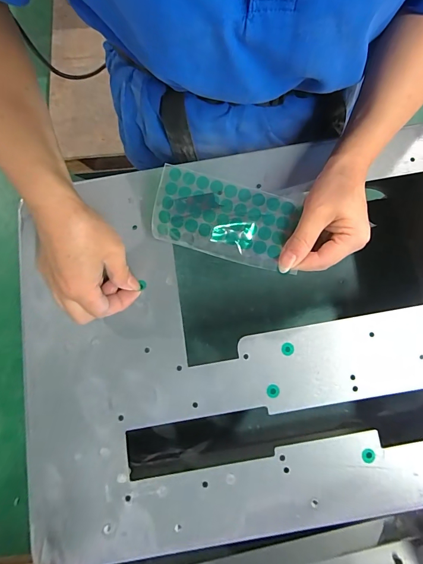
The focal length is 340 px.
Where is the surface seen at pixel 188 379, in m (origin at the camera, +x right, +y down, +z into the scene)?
(-0.019, 0.086, 0.343)

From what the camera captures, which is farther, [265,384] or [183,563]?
[183,563]

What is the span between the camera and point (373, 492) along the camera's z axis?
31.3 centimetres

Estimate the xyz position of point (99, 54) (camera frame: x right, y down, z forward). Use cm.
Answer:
(-38.2, -78.8, 112.7)

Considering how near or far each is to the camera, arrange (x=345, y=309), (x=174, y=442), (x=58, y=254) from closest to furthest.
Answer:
(x=58, y=254) → (x=345, y=309) → (x=174, y=442)

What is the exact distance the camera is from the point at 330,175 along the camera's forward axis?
257 millimetres

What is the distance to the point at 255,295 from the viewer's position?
0.467m

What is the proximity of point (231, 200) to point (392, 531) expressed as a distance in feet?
1.342

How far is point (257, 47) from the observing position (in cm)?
20.6

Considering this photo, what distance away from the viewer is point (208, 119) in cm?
34.4

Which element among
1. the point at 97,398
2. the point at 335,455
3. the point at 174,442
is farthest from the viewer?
the point at 174,442

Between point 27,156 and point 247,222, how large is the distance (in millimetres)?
181

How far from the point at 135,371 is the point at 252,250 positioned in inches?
6.36

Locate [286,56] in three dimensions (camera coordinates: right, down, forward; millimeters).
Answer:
(52, -159, 213)

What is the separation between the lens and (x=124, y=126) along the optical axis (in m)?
0.426

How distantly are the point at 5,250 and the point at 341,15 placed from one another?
1433mm

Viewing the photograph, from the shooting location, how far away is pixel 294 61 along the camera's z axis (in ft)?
0.714

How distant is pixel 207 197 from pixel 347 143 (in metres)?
0.130

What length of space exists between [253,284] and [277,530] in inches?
9.96

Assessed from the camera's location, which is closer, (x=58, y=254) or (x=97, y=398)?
(x=58, y=254)

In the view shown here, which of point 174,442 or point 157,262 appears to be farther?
point 174,442

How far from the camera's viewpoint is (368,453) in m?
0.314

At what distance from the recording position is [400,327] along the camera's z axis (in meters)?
0.313
